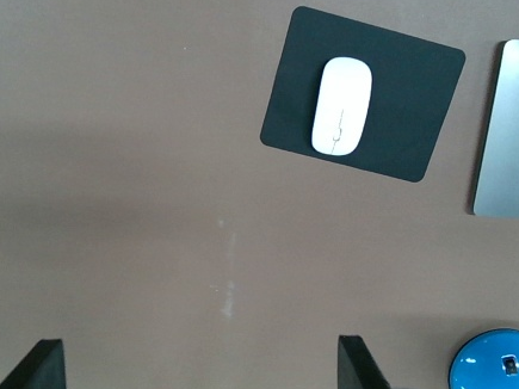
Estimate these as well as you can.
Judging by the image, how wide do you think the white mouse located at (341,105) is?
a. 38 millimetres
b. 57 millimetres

b

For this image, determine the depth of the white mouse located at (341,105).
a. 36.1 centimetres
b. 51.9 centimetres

b

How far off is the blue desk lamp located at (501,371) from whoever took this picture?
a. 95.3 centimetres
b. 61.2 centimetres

b

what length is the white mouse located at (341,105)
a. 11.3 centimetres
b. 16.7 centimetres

a

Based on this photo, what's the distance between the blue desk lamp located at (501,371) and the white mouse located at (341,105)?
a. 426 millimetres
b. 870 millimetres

a

